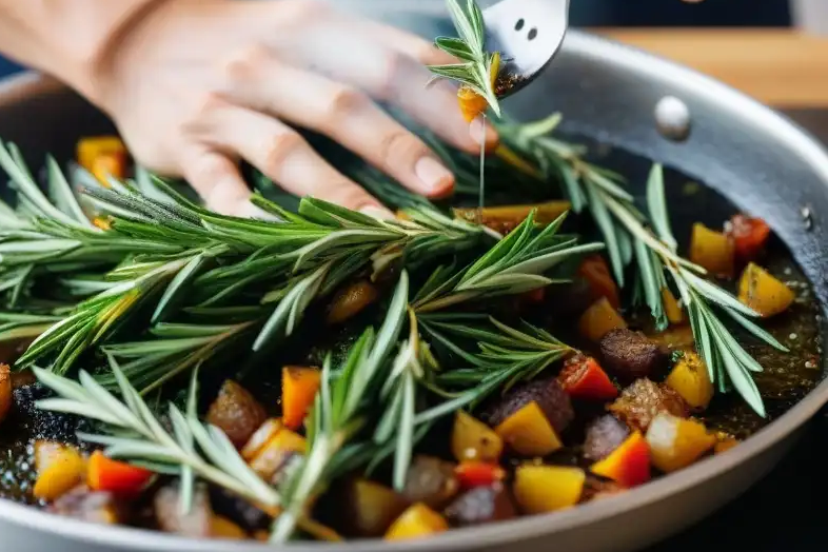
width across the diced vegetable at <677, 441>: 0.02 metres
the browned meat piece at <647, 403> to the diced vegetable at <677, 441> straight line: 0.02 metres
